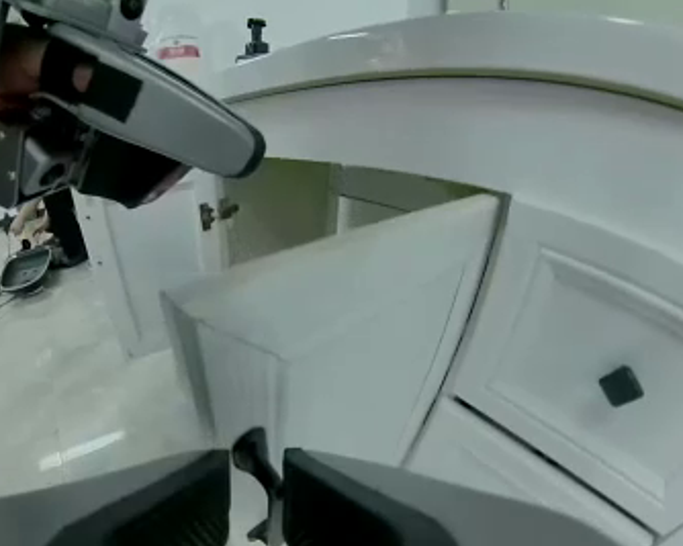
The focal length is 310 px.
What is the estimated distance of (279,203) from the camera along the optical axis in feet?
2.730

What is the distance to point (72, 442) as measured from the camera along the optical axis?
547mm

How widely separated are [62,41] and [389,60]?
0.272m

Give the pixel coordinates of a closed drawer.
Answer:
[618, 387]

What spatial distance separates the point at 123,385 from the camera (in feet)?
2.522

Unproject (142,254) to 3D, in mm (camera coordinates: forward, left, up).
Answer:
(558, 411, 46)

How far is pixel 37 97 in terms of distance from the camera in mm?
91

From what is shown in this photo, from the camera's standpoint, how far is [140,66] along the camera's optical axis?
9.4 centimetres

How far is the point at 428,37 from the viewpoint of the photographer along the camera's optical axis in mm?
247

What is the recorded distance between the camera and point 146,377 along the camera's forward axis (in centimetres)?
82.1

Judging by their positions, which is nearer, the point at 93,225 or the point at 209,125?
the point at 209,125

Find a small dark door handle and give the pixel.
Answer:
[266,481]

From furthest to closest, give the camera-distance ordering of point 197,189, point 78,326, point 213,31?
point 213,31, point 78,326, point 197,189

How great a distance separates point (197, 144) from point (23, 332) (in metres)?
1.541

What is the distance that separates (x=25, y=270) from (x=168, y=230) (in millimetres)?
1590

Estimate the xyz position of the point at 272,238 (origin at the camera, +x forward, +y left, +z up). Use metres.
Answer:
(0.856, 0.189, 0.100)

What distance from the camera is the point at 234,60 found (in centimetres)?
120.5

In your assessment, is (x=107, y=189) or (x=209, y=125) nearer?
(x=209, y=125)
